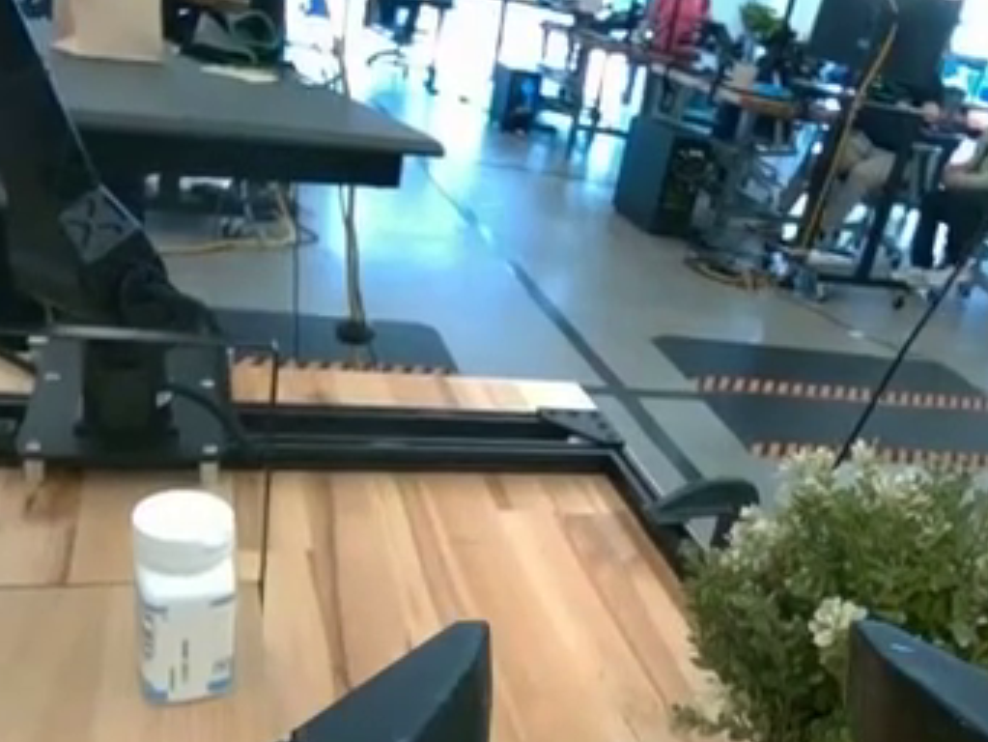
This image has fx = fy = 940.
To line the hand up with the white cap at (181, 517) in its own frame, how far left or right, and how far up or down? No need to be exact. left 187 mm, down 91 mm
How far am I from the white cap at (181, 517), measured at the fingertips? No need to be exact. 341 mm
